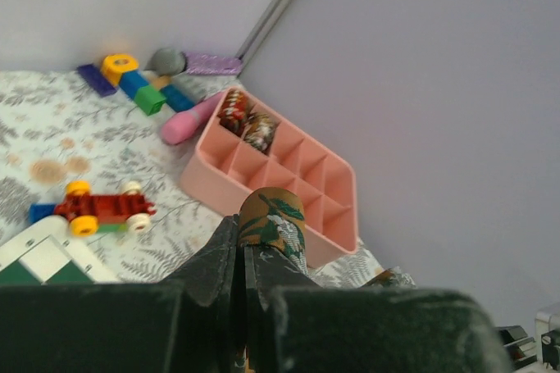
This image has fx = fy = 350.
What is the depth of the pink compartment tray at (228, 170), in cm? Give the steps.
True span ~ 30.7 cm
Edges: (202, 134), (357, 227)
Span in the image = sqrt((357 - 202)**2 + (227 - 134)**2) = 181 px
Distance = focal length * true span / span in the image = 350 * 30.7 / 181 = 59.4 cm
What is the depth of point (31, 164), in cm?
44.0
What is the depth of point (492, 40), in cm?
56.0
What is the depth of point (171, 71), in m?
0.67
